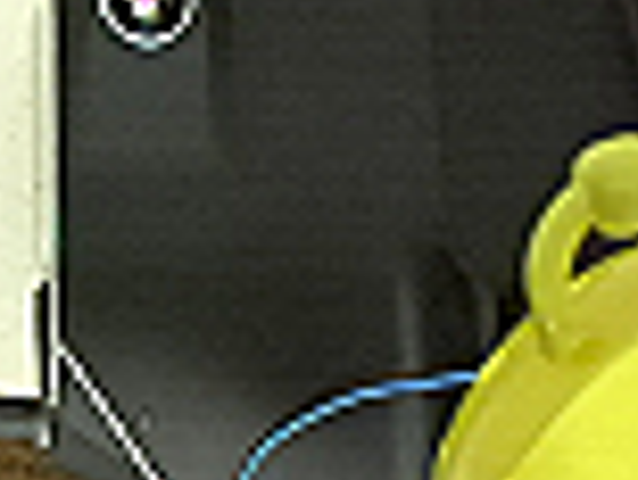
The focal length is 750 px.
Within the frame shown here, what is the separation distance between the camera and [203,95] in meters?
0.444

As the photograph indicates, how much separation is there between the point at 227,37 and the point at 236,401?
216mm

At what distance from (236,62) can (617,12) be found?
0.975 ft

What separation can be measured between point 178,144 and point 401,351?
177 mm

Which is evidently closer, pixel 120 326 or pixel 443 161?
pixel 120 326

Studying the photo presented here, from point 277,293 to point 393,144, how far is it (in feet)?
0.383

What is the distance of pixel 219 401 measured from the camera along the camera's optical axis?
0.416 m

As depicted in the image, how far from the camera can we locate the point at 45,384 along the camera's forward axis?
15.99 inches

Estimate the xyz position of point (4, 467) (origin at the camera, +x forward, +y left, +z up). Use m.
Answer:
(0.641, 0.274, -0.199)

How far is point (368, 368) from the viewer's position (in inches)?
16.96

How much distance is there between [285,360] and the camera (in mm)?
425

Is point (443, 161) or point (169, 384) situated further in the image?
point (443, 161)

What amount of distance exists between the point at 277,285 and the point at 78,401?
0.417 ft

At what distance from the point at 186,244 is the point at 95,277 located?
0.177 ft

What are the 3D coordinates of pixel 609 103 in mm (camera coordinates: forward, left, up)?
(543, -205, 97)

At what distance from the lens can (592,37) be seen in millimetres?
553

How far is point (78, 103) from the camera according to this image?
0.429 meters

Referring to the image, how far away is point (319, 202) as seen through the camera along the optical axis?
1.465 feet

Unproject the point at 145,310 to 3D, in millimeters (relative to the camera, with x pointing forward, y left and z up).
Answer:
(418, 98, -40)

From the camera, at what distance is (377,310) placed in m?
0.439
